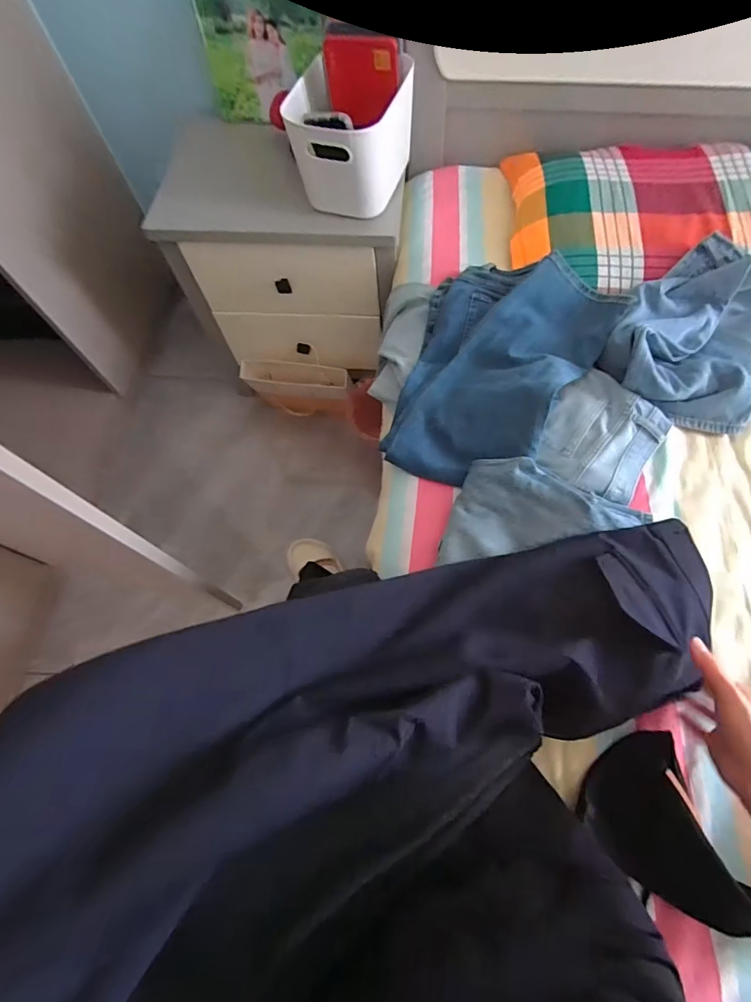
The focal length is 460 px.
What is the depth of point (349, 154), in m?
0.732
